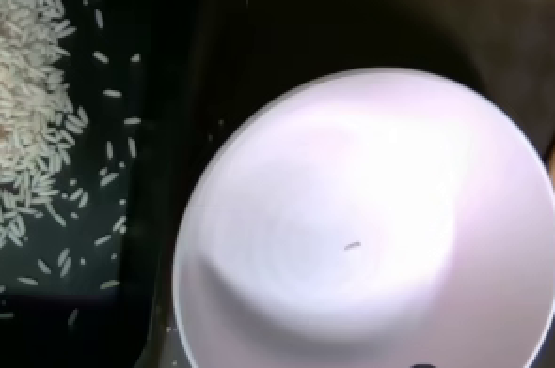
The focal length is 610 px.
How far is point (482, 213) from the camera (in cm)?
20.5
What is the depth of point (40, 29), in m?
0.200
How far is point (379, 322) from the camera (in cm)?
22.8
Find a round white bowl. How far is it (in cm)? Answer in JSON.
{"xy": [369, 245], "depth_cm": 22.3}
